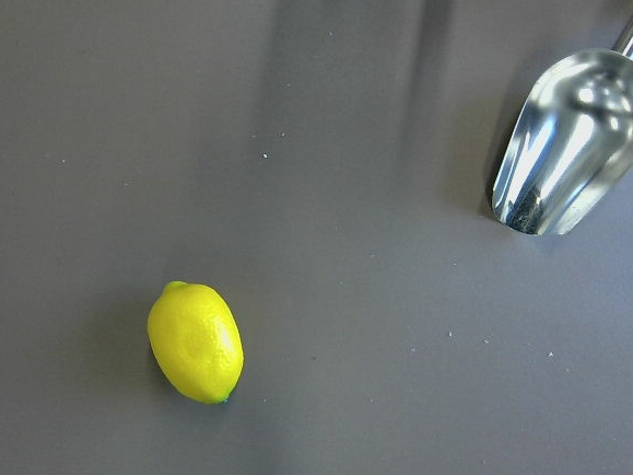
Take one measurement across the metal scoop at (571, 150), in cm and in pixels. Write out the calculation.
True size ≈ 15.0 cm
Edge pixels: (541, 233), (609, 50)
Size in the image = √((609 - 541)² + (233 - 50)²) = 195 px
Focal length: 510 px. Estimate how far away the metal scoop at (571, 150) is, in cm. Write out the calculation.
Depth = focal length × true size / size in the image = 510 × 15.0 / 195 = 39.2 cm
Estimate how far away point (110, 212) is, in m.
0.417
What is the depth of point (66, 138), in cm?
42.3
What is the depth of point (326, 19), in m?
0.433
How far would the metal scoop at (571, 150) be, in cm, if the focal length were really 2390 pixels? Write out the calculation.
Depth = focal length × true size / size in the image = 2390 × 15.0 / 195 = 183.8 cm
